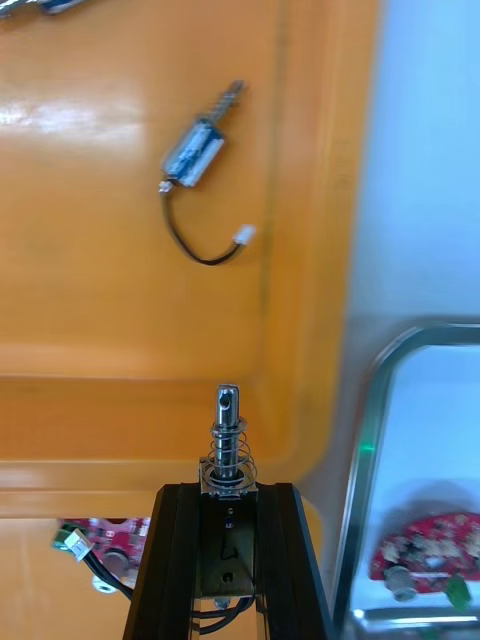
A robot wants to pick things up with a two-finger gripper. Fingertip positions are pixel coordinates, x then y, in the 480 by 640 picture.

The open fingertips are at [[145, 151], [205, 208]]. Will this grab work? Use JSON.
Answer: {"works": true}

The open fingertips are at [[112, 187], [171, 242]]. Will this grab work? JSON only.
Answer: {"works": false, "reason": "misses"}

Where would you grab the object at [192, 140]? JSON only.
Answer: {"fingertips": [[191, 82], [202, 210]]}

